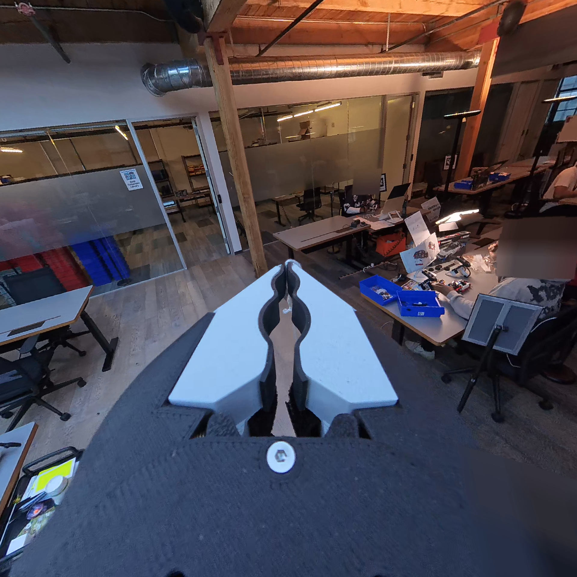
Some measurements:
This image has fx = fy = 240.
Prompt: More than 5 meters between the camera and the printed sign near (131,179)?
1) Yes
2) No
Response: 2

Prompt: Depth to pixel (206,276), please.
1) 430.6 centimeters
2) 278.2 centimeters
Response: 1

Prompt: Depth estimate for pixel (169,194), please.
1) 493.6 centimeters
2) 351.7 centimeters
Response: 1

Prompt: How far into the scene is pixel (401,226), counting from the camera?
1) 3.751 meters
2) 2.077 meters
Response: 1

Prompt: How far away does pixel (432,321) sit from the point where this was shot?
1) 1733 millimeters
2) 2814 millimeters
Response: 1

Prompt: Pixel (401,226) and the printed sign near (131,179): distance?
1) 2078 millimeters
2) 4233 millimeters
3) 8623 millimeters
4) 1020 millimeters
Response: 2

